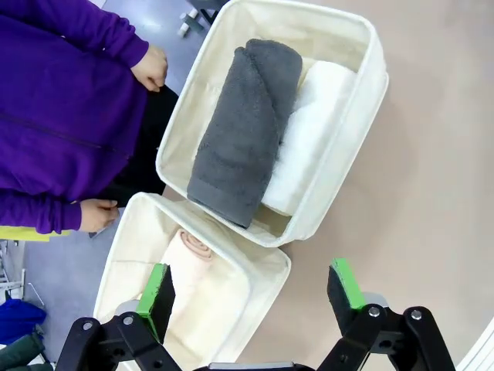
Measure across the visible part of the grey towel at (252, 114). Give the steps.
Real size ~ 20.7 cm
Endpoints: (215, 212), (279, 43)
Apparent size = sqrt((279 - 215)**2 + (212 - 43)**2) = 181 px
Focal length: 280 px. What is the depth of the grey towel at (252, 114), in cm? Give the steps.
Distance = focal length * real size / apparent size = 280 * 20.7 / 181 = 32.0 cm
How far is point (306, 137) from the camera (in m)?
0.325
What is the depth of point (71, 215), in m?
0.525
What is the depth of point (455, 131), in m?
0.289
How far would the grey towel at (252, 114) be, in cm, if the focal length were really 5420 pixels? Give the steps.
Distance = focal length * real size / apparent size = 5420 * 20.7 / 181 = 619.9 cm
